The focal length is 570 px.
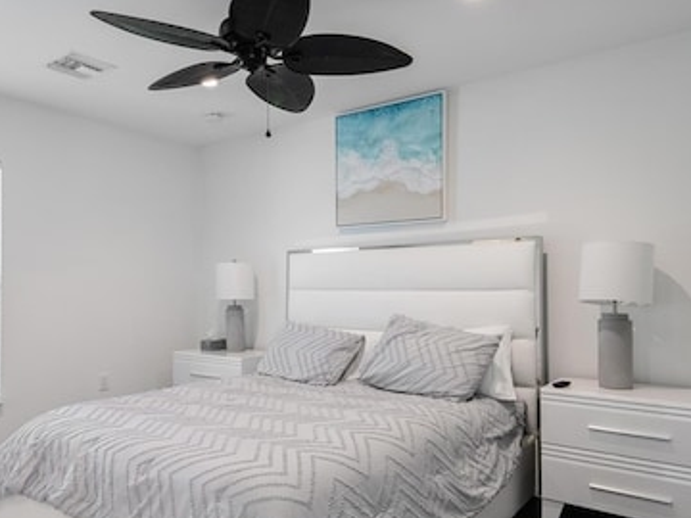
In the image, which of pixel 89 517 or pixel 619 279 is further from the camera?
pixel 619 279

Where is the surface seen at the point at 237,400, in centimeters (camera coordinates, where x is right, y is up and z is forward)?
(-54, -70, 275)

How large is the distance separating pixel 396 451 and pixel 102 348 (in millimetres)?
2961

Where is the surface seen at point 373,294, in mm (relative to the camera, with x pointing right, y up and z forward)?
(172, -248, 3956)

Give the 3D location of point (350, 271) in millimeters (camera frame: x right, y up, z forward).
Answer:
(16, -94, 4086)

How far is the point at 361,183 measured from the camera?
4.16m

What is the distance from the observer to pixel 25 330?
3705mm

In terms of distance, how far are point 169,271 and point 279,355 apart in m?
1.79

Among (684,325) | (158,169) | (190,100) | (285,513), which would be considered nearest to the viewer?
(285,513)

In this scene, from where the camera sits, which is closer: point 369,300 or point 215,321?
point 369,300

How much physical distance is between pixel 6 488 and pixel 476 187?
311 centimetres

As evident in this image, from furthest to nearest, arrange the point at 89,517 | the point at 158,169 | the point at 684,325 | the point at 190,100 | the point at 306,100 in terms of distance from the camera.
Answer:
1. the point at 158,169
2. the point at 190,100
3. the point at 684,325
4. the point at 306,100
5. the point at 89,517

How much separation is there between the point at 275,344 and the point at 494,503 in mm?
1570

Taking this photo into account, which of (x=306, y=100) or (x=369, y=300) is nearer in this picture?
(x=306, y=100)

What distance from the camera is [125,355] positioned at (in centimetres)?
441

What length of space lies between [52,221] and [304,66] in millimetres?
2561

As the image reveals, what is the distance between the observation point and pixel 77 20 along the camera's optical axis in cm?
270

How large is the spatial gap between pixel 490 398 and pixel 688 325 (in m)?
1.08

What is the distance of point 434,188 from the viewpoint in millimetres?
3901

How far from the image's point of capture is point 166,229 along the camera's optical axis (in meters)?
4.83

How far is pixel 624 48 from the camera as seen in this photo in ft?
11.2

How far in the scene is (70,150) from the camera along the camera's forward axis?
13.3ft

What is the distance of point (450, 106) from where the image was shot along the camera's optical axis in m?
3.89
